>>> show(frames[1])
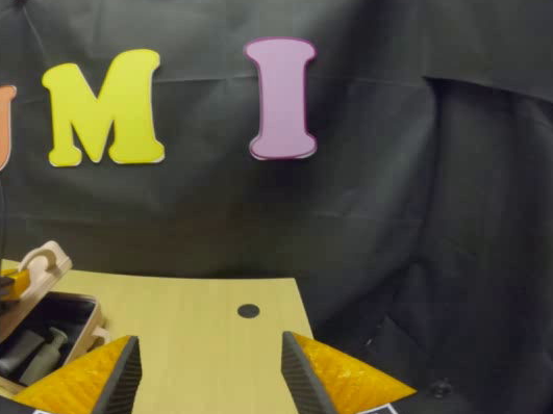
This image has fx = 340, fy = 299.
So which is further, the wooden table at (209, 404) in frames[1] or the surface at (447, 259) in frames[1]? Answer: the surface at (447, 259) in frames[1]
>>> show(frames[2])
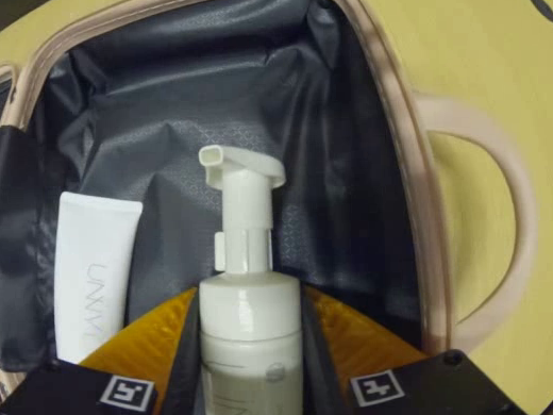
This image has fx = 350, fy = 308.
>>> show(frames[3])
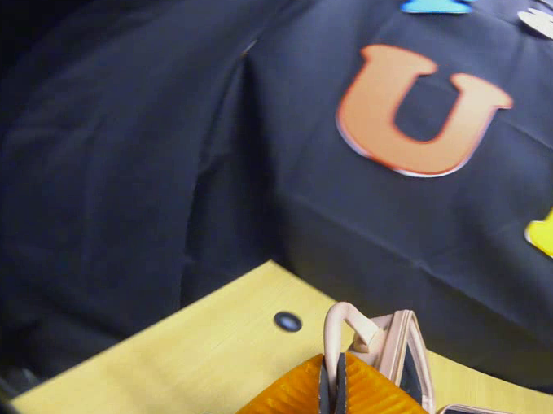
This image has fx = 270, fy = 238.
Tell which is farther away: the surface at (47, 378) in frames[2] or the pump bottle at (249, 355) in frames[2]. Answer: the pump bottle at (249, 355) in frames[2]
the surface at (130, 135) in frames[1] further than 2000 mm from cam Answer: no
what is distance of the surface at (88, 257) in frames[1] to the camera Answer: roughly 856 mm
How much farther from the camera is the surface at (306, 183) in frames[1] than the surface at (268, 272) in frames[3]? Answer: 362 mm
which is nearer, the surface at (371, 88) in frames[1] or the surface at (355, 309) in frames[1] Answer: the surface at (371, 88) in frames[1]
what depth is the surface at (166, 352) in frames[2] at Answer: roughly 100 mm
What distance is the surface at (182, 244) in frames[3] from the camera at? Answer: roughly 578 mm
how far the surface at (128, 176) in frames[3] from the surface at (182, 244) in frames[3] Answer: roughly 227 mm
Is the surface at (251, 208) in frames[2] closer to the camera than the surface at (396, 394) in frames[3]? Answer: no
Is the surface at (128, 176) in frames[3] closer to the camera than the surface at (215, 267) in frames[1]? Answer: yes
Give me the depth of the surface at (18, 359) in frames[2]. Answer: roughly 167 mm
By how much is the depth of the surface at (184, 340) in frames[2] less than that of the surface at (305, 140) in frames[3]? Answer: 349 mm
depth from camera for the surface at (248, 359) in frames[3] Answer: roughly 284 mm
